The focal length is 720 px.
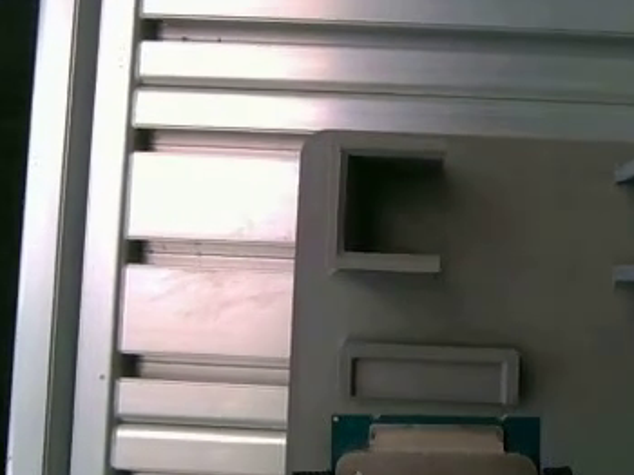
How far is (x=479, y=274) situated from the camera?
24.0 centimetres

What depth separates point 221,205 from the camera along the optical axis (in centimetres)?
25.9

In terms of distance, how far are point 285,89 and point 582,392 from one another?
0.147 metres

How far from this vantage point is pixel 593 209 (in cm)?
23.7

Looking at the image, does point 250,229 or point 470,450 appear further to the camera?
point 250,229

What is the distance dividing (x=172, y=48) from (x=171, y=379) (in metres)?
0.118

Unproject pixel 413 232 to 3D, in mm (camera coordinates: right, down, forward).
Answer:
(33, -2, 243)

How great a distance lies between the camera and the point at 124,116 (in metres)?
0.264

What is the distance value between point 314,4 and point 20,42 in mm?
1064

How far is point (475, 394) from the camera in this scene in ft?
0.752

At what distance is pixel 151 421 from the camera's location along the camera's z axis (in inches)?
10.25

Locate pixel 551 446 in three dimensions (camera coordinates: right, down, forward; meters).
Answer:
(0.078, 0.070, 0.236)

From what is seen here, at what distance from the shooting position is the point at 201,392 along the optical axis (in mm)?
258

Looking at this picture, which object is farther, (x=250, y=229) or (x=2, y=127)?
(x=2, y=127)

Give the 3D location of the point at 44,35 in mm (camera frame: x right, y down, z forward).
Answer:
(-98, -73, 267)

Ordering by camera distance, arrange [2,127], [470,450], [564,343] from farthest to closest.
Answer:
[2,127]
[564,343]
[470,450]

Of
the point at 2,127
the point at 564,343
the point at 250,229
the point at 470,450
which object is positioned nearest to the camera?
the point at 470,450

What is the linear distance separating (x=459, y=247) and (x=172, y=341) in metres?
0.105

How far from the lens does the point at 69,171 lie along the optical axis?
0.873ft

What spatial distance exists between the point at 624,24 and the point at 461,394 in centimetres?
14.2

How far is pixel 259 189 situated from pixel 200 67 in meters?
0.049

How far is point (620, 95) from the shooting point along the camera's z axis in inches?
9.63

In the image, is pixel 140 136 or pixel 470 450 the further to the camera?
pixel 140 136
